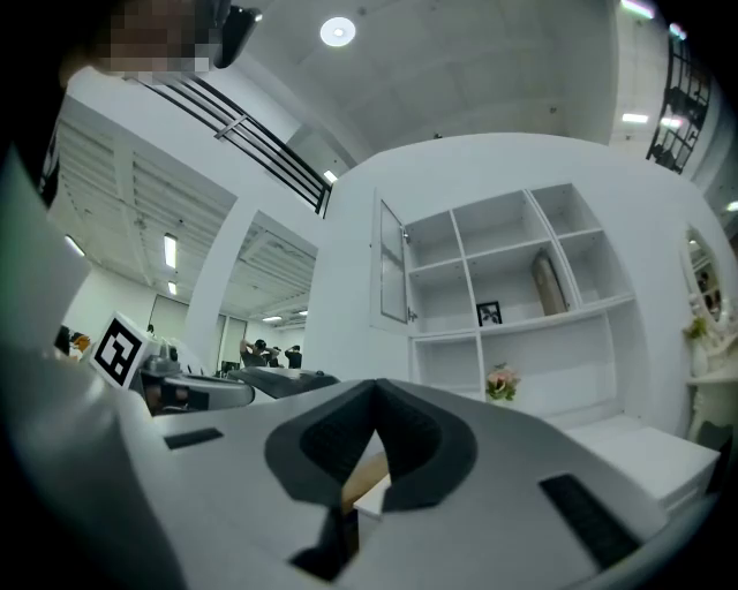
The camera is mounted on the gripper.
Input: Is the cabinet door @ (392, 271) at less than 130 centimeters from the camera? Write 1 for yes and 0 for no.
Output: 1
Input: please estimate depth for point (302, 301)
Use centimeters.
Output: 396 centimeters
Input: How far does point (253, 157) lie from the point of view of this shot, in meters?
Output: 1.46 meters
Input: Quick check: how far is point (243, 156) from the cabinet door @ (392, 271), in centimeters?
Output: 220 centimeters
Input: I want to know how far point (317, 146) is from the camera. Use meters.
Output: 3.02 meters
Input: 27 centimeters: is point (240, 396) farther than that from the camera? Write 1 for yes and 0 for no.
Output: 0
